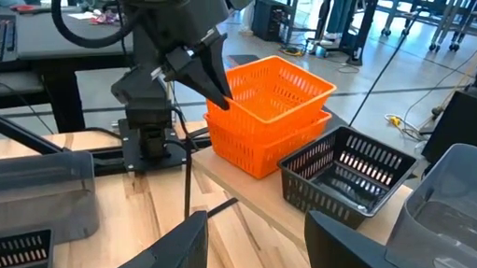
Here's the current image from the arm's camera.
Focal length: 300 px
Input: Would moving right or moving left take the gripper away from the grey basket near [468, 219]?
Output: Left.
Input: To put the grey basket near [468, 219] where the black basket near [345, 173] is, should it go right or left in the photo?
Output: Left.
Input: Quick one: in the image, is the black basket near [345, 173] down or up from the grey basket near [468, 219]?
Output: Up.
